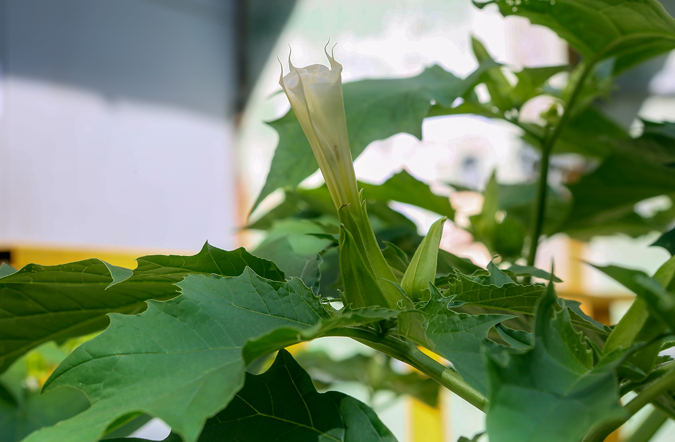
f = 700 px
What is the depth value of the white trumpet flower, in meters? 0.222 metres
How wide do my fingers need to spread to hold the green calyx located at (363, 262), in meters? 0.014 metres
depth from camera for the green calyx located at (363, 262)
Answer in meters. 0.209 metres
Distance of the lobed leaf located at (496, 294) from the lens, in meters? 0.213 metres
